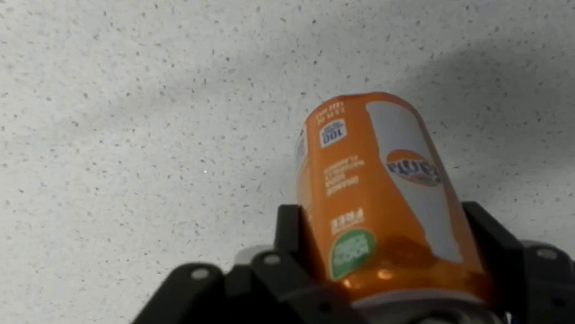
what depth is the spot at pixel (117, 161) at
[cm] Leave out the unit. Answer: 29.7
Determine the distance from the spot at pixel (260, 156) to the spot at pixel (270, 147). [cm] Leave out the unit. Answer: 0.9
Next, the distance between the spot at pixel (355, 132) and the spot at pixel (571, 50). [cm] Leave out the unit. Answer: 19.5
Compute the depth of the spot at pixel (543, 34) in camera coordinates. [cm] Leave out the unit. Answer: 26.9
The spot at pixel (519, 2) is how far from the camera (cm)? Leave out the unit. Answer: 26.1
